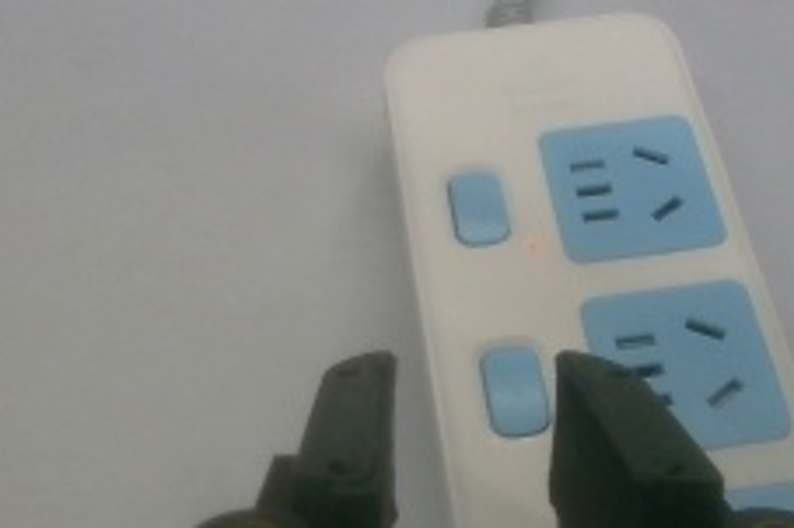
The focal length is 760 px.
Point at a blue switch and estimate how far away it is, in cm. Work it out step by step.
Position in the image: (508, 365)
Endpoints: (507, 346), (522, 436)
Apparent size = sqrt((522 - 507)**2 + (436 - 346)**2) = 91 px
True size ~ 1.8 cm
Distance = focal length * true size / apparent size = 760 * 1.8 / 91 = 15.0 cm
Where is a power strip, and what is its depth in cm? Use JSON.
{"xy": [582, 250], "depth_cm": 15.8}
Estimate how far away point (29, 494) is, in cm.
17.2
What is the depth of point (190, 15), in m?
0.22
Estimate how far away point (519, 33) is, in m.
0.18
